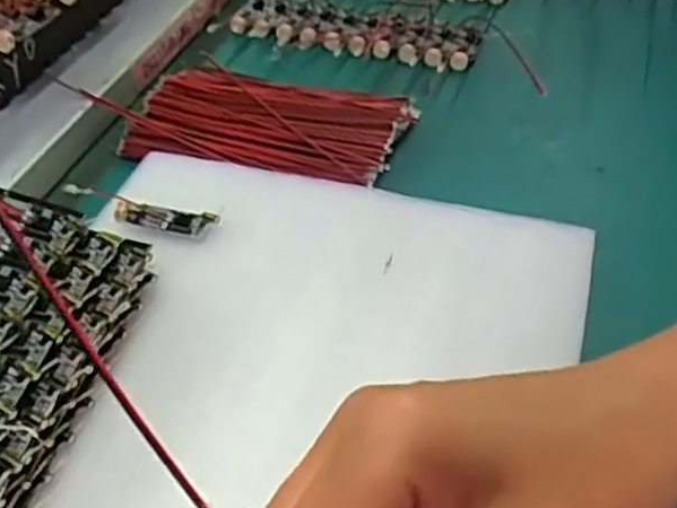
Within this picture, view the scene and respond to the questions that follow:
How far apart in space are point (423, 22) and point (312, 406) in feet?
0.978

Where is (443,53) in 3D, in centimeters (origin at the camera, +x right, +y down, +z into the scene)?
(6.2, -11.9, 47.3)

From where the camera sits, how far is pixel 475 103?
1.459ft

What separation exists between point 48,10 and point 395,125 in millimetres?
194

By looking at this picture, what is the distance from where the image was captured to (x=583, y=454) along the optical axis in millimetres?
159

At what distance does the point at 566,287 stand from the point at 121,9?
333 millimetres

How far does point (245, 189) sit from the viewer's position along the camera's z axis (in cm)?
37.2

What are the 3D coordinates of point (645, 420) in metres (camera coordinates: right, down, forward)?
(0.065, 0.035, 0.169)

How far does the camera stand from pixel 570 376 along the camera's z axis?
17.6 centimetres

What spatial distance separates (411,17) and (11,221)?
0.979 feet

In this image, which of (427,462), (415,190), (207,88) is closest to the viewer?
(427,462)

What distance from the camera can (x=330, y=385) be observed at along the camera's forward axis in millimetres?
295

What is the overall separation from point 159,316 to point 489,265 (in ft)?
0.458

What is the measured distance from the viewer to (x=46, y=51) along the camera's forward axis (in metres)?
0.440

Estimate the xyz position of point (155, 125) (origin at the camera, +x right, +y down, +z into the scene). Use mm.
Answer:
(-96, -68, 414)

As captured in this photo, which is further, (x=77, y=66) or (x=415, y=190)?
(x=77, y=66)

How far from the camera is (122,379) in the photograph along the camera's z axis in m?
0.290

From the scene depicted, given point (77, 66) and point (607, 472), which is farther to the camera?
point (77, 66)

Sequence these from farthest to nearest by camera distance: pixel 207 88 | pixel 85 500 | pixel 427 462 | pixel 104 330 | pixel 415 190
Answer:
pixel 207 88, pixel 415 190, pixel 104 330, pixel 85 500, pixel 427 462

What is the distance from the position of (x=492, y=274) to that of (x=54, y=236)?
178mm

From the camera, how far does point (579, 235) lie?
349 millimetres

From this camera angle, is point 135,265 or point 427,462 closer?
point 427,462

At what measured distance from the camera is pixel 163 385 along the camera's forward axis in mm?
290
